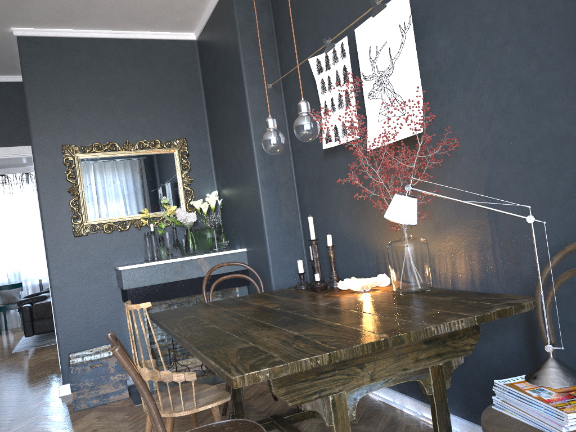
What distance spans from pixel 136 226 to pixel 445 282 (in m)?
2.84

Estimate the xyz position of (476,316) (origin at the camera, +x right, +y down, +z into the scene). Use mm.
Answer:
(596, 292, 1574)

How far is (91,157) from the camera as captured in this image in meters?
4.21

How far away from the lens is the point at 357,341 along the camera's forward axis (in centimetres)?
145

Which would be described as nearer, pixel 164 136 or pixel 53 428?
pixel 53 428

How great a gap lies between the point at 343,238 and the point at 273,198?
2.40 feet

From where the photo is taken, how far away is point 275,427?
2.73 meters

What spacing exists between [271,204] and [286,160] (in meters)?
0.36

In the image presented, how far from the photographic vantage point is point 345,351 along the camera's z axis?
138 centimetres

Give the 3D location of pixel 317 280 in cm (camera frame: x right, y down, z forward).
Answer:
(16, 31, 270)

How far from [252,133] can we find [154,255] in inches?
54.3

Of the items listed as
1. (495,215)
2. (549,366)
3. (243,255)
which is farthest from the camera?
(243,255)

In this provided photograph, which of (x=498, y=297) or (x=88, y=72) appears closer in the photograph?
(x=498, y=297)

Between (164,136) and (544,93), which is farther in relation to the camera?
(164,136)

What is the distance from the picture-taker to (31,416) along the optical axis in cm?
358

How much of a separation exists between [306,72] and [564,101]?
77.4 inches

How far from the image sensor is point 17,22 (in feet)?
13.0

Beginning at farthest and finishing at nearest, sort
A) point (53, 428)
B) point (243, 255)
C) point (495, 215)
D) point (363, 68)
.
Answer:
point (243, 255) > point (53, 428) > point (363, 68) > point (495, 215)

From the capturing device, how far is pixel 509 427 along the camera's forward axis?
138cm

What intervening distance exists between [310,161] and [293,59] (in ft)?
2.44

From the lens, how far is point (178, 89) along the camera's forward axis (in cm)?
457

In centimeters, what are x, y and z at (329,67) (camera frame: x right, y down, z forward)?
(24, -91, 290)

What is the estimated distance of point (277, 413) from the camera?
117 inches
